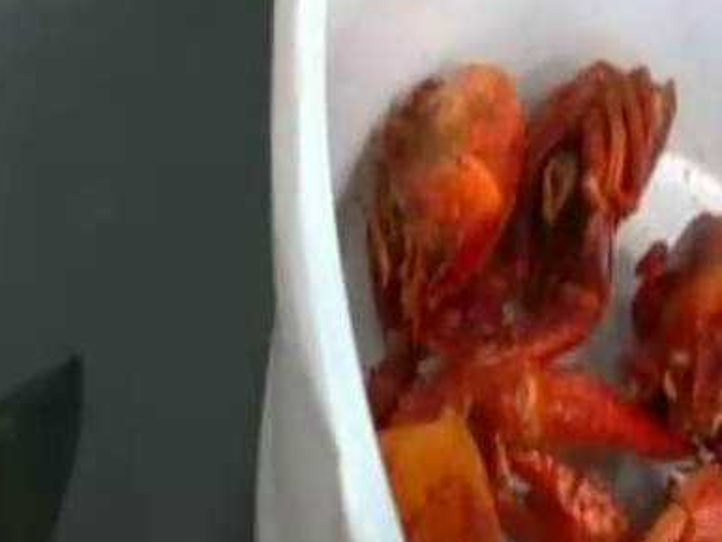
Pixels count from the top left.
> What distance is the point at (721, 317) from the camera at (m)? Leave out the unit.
0.196
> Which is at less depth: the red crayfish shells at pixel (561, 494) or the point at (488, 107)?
red crayfish shells at pixel (561, 494)
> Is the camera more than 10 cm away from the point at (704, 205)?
yes
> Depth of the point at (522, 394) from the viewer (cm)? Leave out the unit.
17.8
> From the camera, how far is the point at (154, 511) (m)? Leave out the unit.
0.175
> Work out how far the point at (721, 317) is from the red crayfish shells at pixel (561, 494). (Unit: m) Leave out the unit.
0.050
